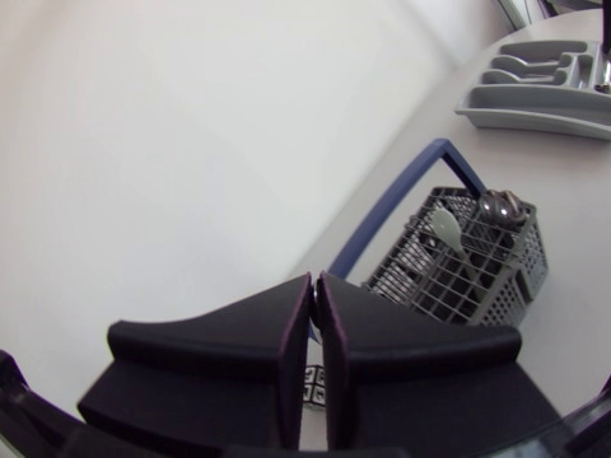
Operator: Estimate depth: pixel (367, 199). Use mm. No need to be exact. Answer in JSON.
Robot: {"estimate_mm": 672}
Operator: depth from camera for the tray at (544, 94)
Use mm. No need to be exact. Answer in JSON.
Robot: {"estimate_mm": 340}
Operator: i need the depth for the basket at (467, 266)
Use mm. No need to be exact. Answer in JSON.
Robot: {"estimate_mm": 233}
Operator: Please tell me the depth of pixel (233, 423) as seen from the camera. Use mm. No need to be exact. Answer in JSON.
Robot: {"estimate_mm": 32}
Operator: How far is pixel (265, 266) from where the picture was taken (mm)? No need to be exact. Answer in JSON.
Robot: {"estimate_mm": 718}
